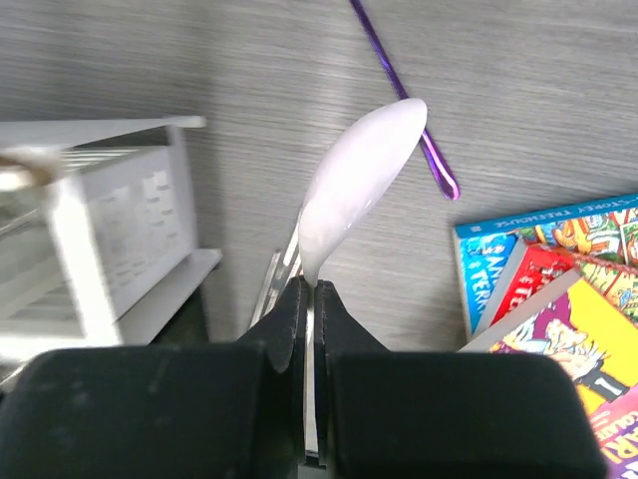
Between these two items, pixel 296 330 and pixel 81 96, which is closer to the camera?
pixel 296 330

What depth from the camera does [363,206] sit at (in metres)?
0.121

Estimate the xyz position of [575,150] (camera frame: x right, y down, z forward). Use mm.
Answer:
(161, -56, 243)

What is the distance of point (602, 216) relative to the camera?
0.767 ft

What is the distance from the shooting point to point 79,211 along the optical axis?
15.5 cm

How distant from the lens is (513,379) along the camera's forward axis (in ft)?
0.108

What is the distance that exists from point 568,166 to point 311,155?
16.6cm

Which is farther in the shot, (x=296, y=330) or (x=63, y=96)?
(x=63, y=96)

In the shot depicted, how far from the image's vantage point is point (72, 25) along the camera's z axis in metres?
0.253

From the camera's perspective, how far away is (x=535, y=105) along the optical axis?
0.776 feet

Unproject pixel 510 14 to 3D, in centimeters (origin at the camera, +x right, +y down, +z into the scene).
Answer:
(10.9, -12.8, 22.1)

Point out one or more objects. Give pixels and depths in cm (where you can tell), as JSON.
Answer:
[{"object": "caddy", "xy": [120, 210]}, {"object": "white spoon", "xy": [359, 170], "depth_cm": 11.8}]

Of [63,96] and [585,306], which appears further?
[63,96]

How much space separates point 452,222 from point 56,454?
0.877ft

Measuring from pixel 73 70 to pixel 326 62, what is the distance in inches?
6.87

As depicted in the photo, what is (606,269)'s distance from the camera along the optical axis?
227 millimetres

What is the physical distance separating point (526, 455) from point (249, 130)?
26.0 centimetres

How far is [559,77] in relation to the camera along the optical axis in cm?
22.9
